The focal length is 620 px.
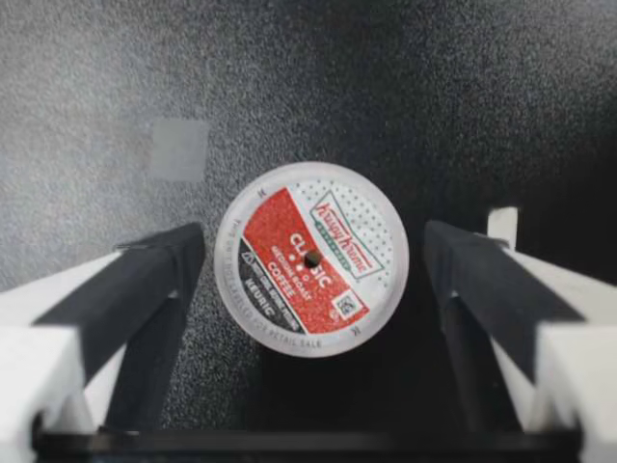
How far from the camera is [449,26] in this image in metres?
0.203

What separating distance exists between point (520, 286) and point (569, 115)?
0.449ft

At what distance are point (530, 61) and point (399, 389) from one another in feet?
0.376

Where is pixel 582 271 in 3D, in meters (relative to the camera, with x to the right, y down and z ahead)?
(0.088, 0.010, 0.195)

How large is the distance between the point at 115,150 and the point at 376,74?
0.090 m

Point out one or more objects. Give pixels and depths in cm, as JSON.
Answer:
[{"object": "capsule", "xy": [312, 258], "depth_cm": 16.0}]

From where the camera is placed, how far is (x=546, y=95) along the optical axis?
199 mm

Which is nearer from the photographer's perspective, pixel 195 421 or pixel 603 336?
pixel 603 336

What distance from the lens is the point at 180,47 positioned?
0.205 meters

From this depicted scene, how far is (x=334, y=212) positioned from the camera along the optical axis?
0.522 feet

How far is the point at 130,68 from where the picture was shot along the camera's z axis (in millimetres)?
205

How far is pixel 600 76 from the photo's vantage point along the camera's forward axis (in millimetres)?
199

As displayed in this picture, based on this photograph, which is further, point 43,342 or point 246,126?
point 246,126

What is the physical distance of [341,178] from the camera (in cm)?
15.8

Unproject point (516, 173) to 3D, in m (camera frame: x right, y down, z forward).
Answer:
(0.068, -0.022, 0.198)

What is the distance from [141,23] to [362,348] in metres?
0.131

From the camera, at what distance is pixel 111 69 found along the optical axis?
205 mm

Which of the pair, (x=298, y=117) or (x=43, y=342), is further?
(x=298, y=117)
